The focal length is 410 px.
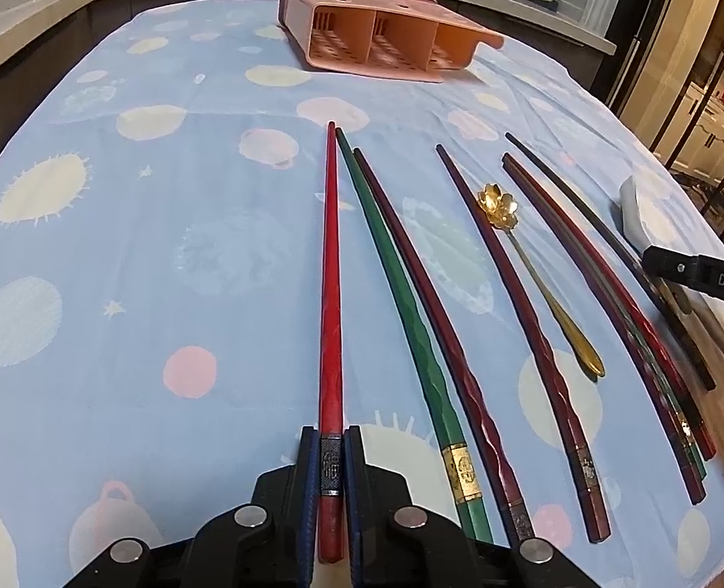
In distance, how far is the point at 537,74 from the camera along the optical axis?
1.582ft

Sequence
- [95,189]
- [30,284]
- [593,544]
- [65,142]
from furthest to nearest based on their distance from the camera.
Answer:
[65,142] → [95,189] → [30,284] → [593,544]

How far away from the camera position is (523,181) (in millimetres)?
251

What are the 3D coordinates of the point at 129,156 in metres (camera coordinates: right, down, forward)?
(-0.134, -0.085, 0.202)

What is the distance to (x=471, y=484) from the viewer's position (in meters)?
0.121

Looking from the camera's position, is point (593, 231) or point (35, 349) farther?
point (593, 231)

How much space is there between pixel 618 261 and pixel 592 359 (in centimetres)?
10.0

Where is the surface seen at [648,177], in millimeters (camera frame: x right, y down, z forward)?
(304, -130, 340)

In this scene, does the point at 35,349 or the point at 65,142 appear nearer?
the point at 35,349

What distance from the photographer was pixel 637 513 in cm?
12.3

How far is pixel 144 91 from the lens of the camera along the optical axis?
0.257 meters

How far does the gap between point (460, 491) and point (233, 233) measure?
0.140 meters

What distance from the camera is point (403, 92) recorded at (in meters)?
0.310

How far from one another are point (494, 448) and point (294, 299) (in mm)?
94

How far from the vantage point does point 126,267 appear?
15.3 cm

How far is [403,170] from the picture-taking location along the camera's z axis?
0.752ft

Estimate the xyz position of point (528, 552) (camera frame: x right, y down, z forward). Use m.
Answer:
(0.032, 0.046, 0.060)

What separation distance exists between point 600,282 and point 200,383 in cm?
21.0

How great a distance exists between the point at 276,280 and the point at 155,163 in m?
0.112

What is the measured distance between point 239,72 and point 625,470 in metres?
0.369

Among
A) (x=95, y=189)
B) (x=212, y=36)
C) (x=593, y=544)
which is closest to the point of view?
(x=593, y=544)

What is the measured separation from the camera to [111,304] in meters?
0.141

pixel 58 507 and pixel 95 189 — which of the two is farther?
pixel 95 189
